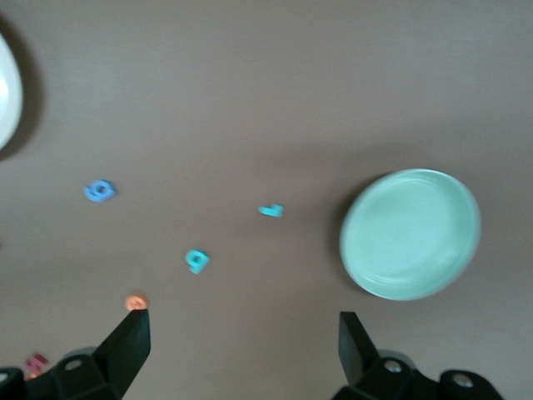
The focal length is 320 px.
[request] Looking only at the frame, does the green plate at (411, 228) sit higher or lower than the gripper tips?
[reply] higher
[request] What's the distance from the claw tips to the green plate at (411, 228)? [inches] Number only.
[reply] 14.9
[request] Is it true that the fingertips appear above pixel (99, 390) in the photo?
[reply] yes
